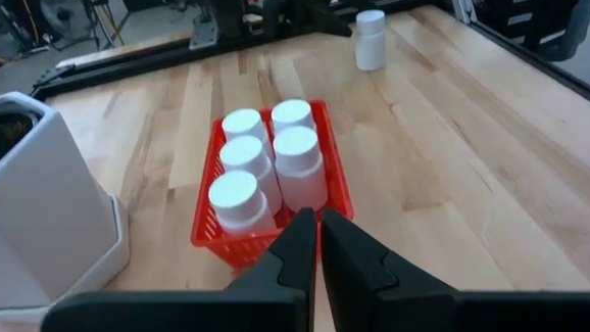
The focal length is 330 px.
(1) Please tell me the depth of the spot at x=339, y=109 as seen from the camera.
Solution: The spot at x=339, y=109 lies at roughly 40.9 centimeters from the camera.
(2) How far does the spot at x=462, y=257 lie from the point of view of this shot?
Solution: The depth of the spot at x=462, y=257 is 24.5 centimeters.
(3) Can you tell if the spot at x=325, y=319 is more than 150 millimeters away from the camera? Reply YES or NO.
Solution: YES
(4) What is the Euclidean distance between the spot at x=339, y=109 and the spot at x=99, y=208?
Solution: As the crow flies, the spot at x=339, y=109 to the spot at x=99, y=208 is 27.8 centimeters.
